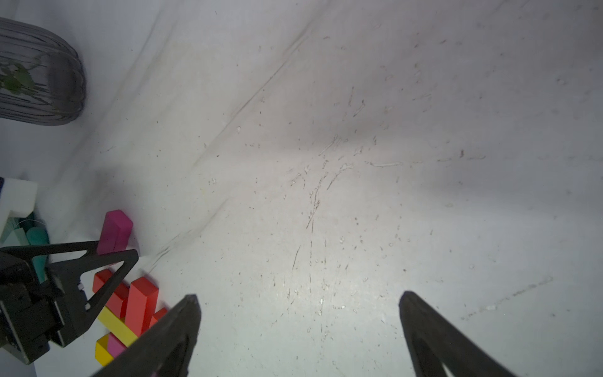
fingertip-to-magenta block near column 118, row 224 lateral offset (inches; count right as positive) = -8
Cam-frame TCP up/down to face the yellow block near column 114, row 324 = down
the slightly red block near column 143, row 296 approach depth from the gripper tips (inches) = 4
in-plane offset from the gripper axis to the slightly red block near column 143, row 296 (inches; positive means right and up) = [-7, -5]
